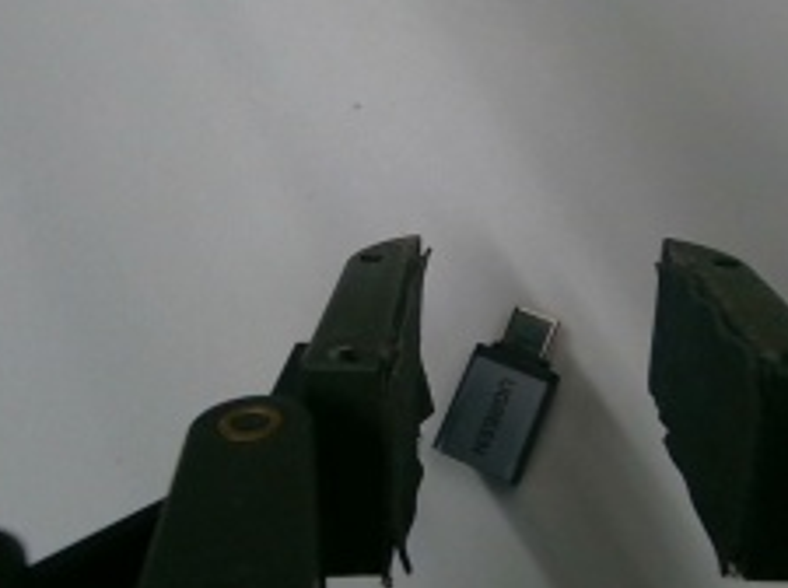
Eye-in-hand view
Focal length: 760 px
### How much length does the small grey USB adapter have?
2.6 cm.

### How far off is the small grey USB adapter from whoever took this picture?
11.9 cm.

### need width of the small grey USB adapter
1.4 cm.

